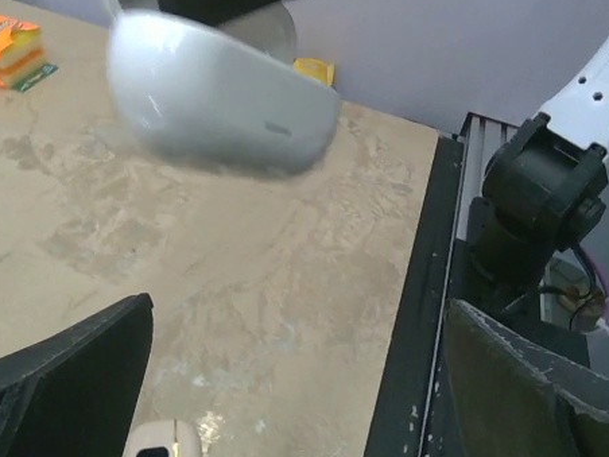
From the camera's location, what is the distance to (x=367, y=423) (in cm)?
36.6

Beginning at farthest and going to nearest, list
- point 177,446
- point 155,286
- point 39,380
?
point 155,286 > point 177,446 > point 39,380

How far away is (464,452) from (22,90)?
0.576m

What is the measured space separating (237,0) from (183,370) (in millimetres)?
304

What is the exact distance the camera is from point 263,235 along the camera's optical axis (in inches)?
19.12

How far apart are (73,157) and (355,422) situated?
0.371 meters

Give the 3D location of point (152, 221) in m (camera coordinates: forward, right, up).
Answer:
(0.477, -0.136, 0.006)

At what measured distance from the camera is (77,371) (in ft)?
0.338

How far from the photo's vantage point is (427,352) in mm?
421

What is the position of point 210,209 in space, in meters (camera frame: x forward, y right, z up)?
(0.501, -0.088, 0.018)

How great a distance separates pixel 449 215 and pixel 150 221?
0.998 ft

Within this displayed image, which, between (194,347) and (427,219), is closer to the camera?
(194,347)

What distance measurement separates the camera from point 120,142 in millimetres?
554

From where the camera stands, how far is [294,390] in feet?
1.238

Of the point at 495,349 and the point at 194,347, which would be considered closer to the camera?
the point at 495,349

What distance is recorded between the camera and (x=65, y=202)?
1.566ft

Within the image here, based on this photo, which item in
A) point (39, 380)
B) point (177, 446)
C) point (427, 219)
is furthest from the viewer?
point (427, 219)

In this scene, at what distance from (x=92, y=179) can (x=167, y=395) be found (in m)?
0.241

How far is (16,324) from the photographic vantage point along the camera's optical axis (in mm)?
381

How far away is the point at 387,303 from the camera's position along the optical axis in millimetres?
449

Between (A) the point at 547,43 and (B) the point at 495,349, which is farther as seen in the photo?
(A) the point at 547,43

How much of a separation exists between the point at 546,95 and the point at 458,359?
631mm

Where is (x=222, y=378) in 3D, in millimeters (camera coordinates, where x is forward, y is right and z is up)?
(375, -58, -106)
